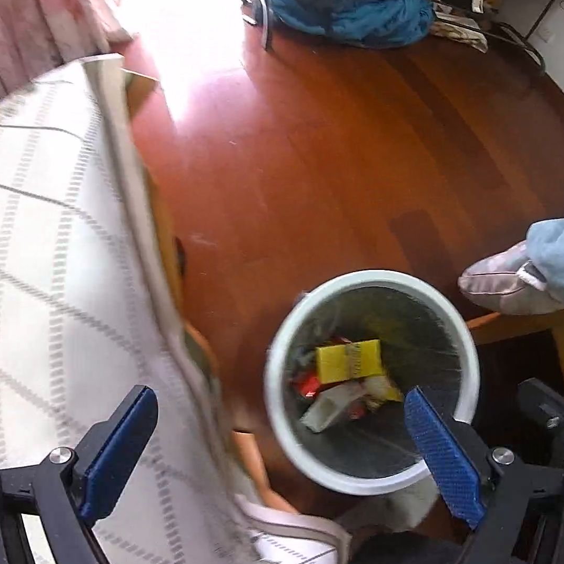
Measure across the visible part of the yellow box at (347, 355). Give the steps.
Real span ≈ 5.3 cm
Edge pixels: (346, 343), (351, 378)
Apparent span = √((351 - 346)² + (378 - 343)²) = 35 px
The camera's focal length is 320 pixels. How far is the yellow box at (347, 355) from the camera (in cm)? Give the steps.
Distance = focal length × real span / apparent span = 320 × 5.3 / 35 = 48.5 cm
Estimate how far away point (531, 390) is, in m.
0.128
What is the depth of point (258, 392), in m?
0.564
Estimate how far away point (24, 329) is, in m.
0.147
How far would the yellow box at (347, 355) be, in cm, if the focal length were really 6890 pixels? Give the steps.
Distance = focal length × real span / apparent span = 6890 × 5.3 / 35 = 1043.3 cm
